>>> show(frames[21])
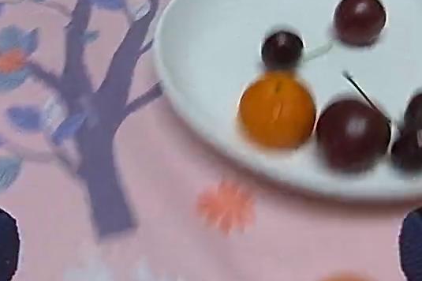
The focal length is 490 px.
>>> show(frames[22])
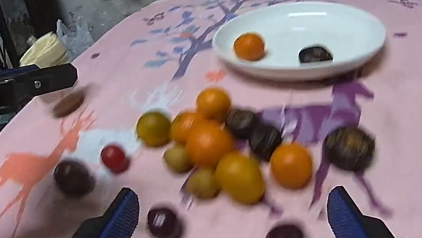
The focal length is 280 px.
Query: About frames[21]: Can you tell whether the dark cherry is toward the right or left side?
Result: right
